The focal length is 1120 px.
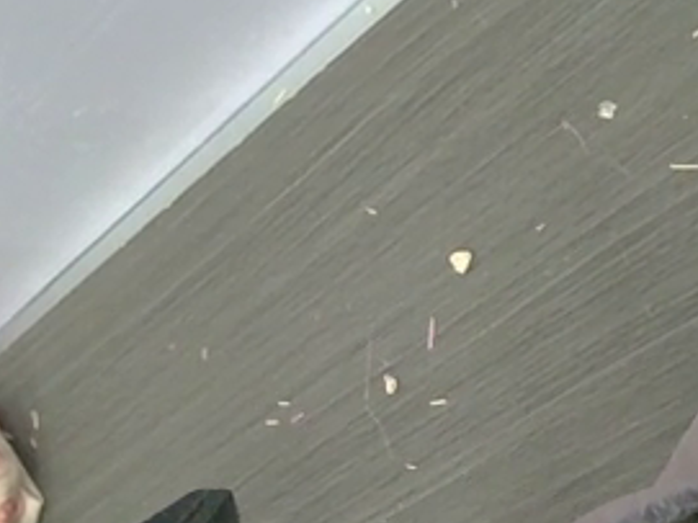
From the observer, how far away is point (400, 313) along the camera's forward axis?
1.677 ft

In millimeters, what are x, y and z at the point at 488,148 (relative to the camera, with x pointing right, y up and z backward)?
(61, 48, -486)

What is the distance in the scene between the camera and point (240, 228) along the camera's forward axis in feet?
1.936

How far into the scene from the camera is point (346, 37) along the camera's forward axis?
21.64 inches

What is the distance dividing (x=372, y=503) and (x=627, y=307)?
0.159 m

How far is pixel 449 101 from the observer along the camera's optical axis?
1.650 ft

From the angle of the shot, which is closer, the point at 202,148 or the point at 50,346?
the point at 202,148

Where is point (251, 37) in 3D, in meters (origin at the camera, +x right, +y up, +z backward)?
(-0.045, 0.106, -0.561)

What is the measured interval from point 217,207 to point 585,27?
9.08 inches

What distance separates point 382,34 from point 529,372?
178mm

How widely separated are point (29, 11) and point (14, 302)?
265 millimetres

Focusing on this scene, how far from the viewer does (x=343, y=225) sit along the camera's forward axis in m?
0.540

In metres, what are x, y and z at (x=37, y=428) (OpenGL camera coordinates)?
(-0.189, -0.104, -0.702)

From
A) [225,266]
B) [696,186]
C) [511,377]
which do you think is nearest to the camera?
[696,186]

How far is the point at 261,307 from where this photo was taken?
1.886 feet

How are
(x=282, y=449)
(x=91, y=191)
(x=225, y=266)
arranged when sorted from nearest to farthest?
(x=282, y=449) < (x=225, y=266) < (x=91, y=191)

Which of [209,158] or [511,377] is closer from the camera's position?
[511,377]

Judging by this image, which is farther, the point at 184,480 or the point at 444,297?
the point at 184,480

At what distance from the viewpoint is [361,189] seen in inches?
21.05

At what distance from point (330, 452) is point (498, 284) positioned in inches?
4.86

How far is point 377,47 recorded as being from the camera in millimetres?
535

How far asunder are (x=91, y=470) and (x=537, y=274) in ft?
1.069

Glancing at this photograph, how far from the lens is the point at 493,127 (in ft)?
1.591
